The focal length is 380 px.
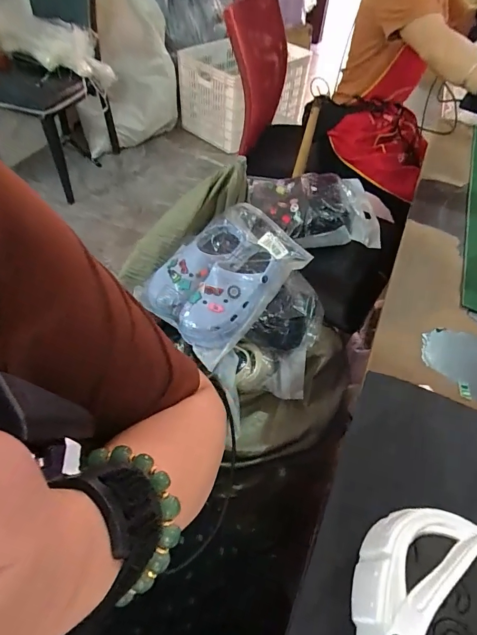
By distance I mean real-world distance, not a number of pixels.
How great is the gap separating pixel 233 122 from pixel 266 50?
0.33 meters

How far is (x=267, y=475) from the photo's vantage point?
76.4cm

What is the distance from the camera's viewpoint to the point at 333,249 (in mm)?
1026

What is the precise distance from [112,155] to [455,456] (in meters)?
2.02

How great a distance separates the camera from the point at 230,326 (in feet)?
2.35

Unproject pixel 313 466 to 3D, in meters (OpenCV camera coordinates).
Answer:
(0.156, 0.308, 0.784)

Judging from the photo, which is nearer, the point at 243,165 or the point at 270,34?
the point at 243,165

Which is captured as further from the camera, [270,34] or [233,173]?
[270,34]

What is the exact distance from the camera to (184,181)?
1856 millimetres

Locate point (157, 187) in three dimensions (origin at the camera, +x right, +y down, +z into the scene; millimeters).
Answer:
(-397, -643, 1870)

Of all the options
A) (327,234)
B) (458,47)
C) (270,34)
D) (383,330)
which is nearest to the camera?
(383,330)

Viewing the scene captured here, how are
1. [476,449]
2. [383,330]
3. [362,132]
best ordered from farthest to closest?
1. [362,132]
2. [383,330]
3. [476,449]

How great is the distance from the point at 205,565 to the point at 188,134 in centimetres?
211.3

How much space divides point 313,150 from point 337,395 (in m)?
0.81

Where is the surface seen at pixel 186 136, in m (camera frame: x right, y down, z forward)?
(-0.287, -1.008, 2.111)

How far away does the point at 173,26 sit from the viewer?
2008 millimetres

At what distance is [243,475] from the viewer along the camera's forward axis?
0.75m

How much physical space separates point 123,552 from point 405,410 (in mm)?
349

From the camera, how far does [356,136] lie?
110.9 cm

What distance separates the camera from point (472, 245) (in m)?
0.74

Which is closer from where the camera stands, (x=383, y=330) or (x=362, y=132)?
(x=383, y=330)

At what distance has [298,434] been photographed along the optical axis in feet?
2.60

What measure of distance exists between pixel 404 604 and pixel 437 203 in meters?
0.75
